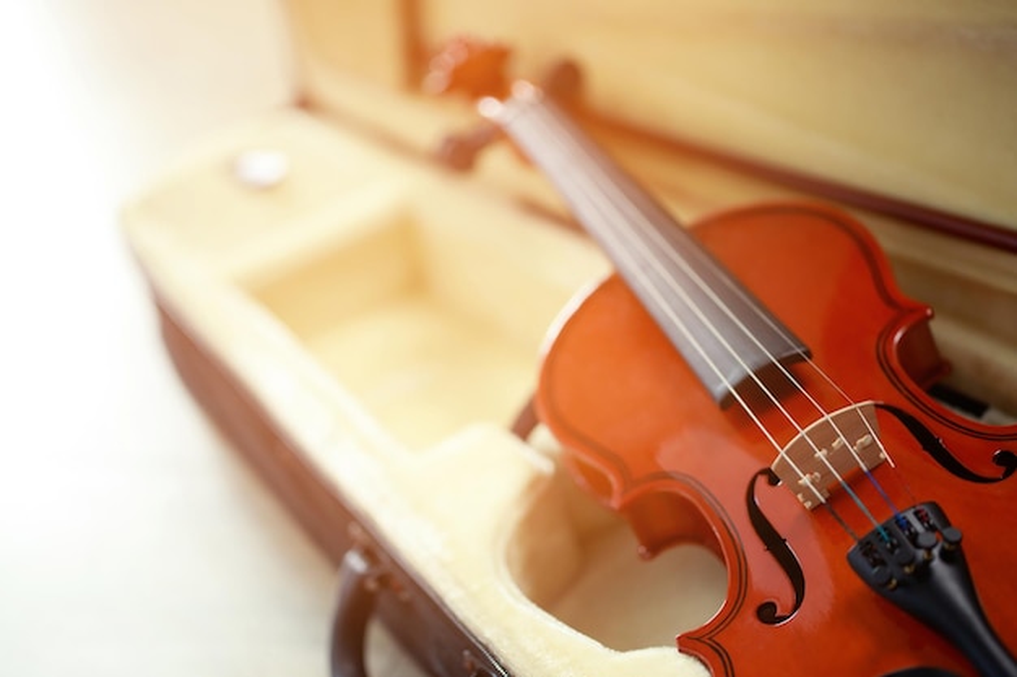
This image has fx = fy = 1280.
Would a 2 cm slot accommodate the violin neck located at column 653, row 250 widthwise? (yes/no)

no

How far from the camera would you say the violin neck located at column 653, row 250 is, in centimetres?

That's 56 cm.

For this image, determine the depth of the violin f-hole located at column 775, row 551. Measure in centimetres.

Close to 46 cm.

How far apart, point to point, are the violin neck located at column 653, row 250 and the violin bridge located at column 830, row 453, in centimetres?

Close to 14 cm.

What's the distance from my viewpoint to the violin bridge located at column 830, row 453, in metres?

It's 0.46 m away.

